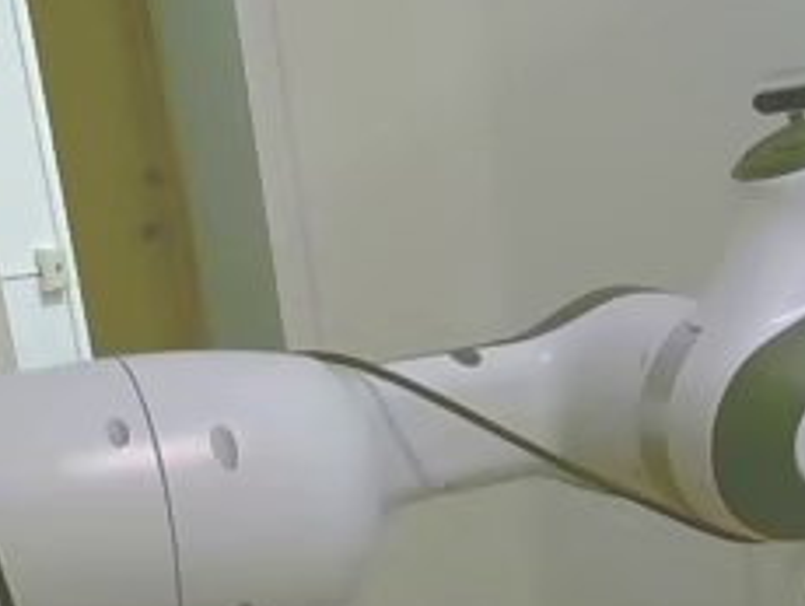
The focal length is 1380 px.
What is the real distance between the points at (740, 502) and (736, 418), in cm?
3.3
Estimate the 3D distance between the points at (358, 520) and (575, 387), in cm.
17.2
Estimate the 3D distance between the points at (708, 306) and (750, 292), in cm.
1.9
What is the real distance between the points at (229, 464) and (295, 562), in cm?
3.9
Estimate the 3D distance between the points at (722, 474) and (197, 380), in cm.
20.5
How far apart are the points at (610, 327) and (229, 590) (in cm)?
24.3
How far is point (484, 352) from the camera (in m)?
0.606
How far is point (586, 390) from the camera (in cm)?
59.6
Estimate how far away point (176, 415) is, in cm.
43.2
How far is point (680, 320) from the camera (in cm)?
56.3
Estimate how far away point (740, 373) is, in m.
0.516
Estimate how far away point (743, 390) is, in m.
0.514
